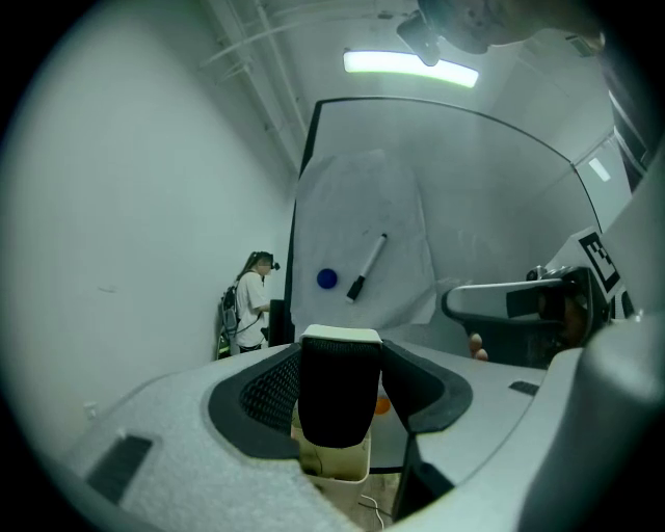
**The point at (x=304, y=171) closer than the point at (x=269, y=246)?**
Yes.

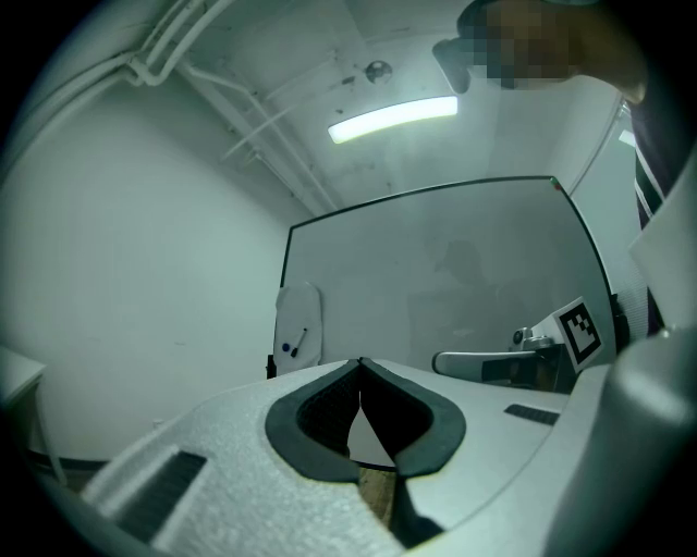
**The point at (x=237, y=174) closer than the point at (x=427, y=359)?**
No.

